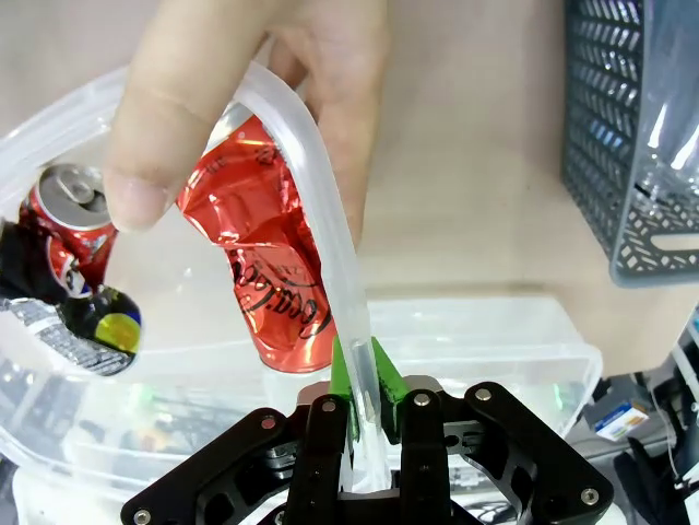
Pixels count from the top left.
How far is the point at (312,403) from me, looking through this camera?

~10.9 cm

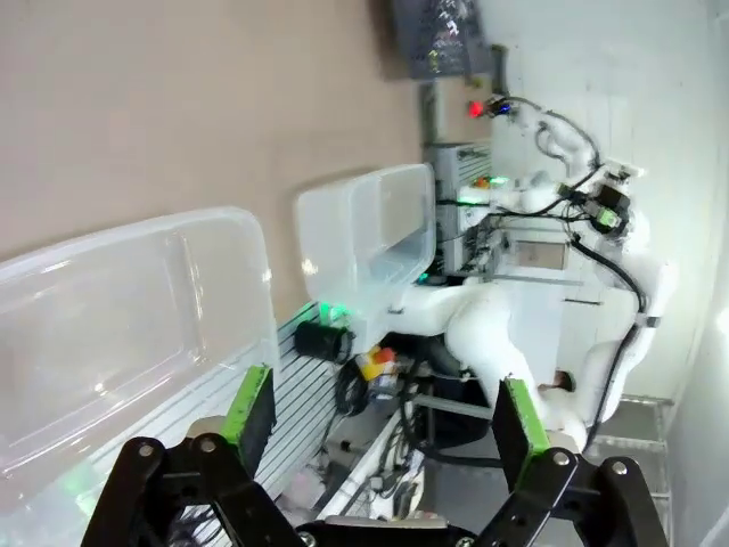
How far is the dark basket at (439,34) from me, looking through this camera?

~69.4 cm

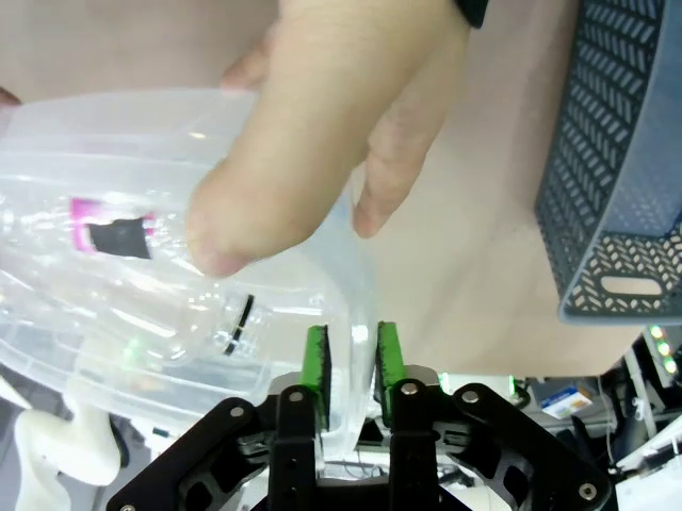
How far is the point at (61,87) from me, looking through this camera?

~30.3 cm

